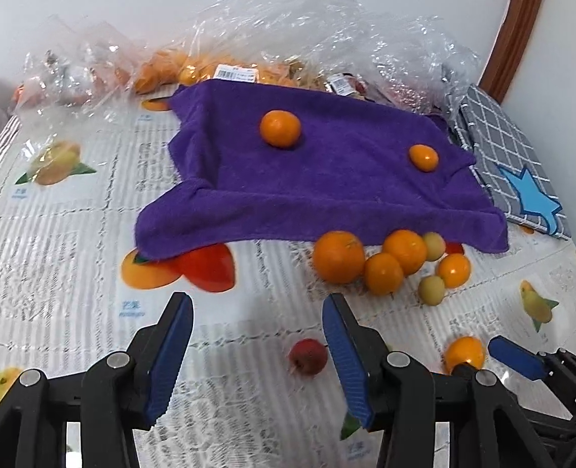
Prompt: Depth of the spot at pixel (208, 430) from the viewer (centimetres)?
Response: Around 14.9 centimetres.

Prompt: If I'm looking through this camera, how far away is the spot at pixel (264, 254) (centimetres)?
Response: The spot at pixel (264, 254) sits about 24.3 centimetres away.

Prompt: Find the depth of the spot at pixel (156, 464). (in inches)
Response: It's roughly 5.0 inches from the lens.

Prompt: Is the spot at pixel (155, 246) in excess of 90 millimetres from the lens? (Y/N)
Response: Y

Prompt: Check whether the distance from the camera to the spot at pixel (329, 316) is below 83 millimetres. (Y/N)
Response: N

